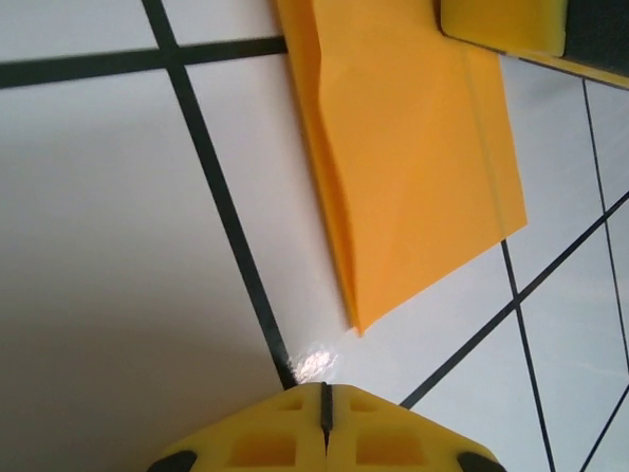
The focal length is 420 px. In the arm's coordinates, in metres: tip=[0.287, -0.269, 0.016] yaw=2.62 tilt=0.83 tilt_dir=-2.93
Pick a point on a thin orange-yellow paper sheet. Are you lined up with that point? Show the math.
Thin orange-yellow paper sheet: pixel (403, 103)
Spot straight below the gripper: (308, 398)
Offset right in the picture ≈ 0.029 m
Offset up in the picture ≈ 0.078 m
Picture right, in the arm's axes = (cos(yaw), sin(yaw)) = (cos(2.62), sin(2.62)) = (-0.867, 0.498)
Picture up, in the arm's axes = (-sin(yaw), cos(yaw)) = (-0.498, -0.867)
Move = offset right × picture right + offset up × picture up = 0.029 × (-0.867, 0.498) + 0.078 × (-0.498, -0.867) = (-0.064, -0.053) m
Target = tip + move = (0.287, -0.269) + (-0.064, -0.053) = (0.223, -0.322) m
Distance to move = √((-0.064)² + (-0.053)²) = 0.083 m
Lined up (within 0.02 m)? 0.083 ≥ 0.02, so no
